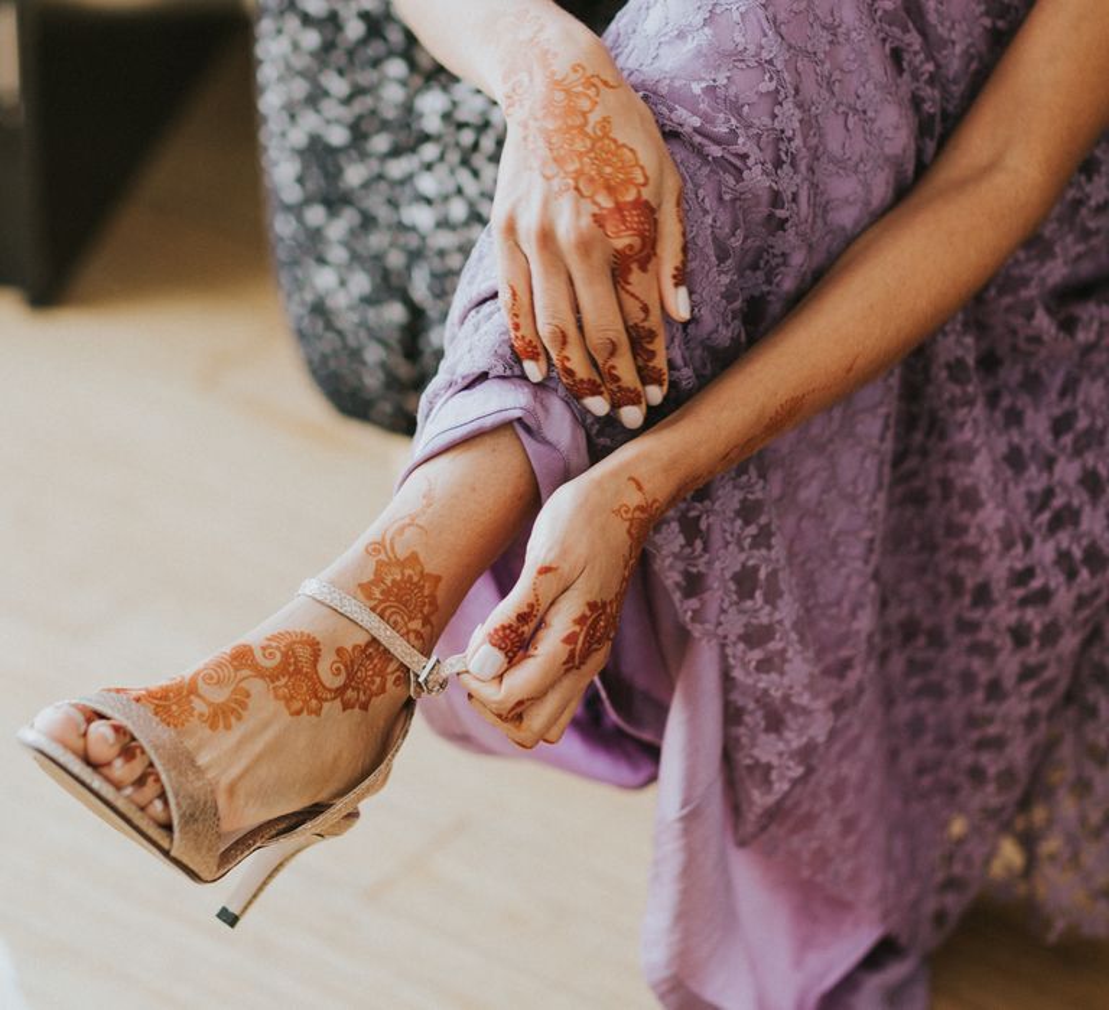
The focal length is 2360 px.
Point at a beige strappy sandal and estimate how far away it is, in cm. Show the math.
Position in the image: (199, 791)
Opposite edges: (109, 821), (464, 665)
Size in pixels = √((464 - 109)² + (821 - 665)²) = 388 px
Physical size ≈ 17.0 cm
Distance = focal length × physical size / size in pixels = 2360 × 17.0 / 388 = 103.4 cm
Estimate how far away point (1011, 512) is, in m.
1.299
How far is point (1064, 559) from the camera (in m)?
1.306
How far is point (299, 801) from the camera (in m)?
1.073
